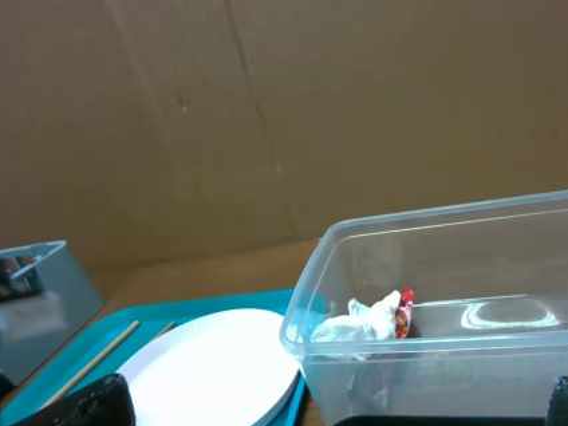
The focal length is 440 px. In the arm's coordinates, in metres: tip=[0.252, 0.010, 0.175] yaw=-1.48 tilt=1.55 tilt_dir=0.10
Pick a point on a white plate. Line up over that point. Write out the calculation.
White plate: pixel (212, 375)
Spot straight below the gripper: below the picture
Offset right in the picture ≈ -0.164 m
Offset up in the picture ≈ 0.240 m
Picture right, in the arm's axes = (cos(yaw), sin(yaw)) = (cos(-1.48), sin(-1.48)) = (0.091, -0.996)
Picture up, in the arm's axes = (-sin(yaw), cos(yaw)) = (0.996, 0.091)
Move = offset right · picture right + offset up · picture up = -0.164 · (0.091, -0.996) + 0.240 · (0.996, 0.091) = (0.224, 0.185) m
New position = tip + move = (0.252, 0.010) + (0.224, 0.185) = (0.476, 0.195) m
Distance to move = √(0.224² + 0.185²) = 0.291 m
Lined up before the move (within 0.02 m)? 0.291 ≥ 0.02, so no
